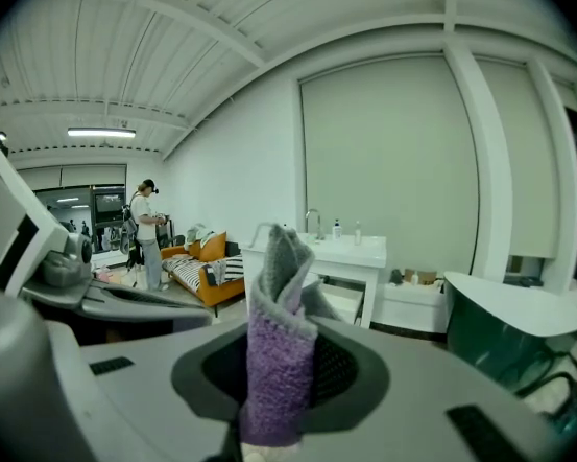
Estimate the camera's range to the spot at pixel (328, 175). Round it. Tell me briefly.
The z-distance from the camera to the spot at pixel (328, 175) is 55 inches.
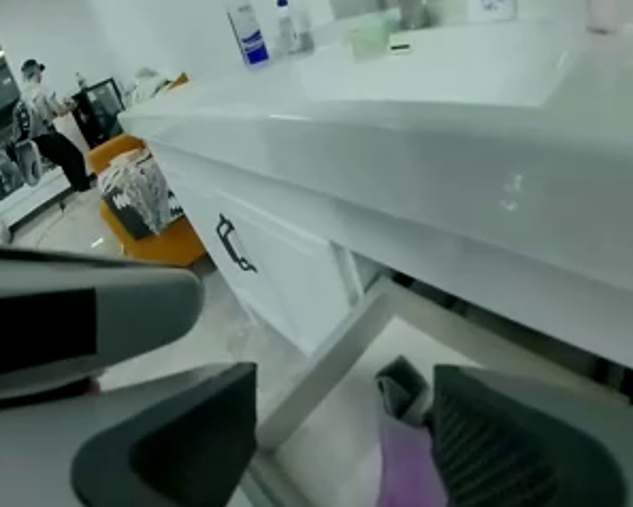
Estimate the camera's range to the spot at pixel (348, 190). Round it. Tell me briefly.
The z-distance from the camera to the spot at pixel (348, 190) is 6 inches.
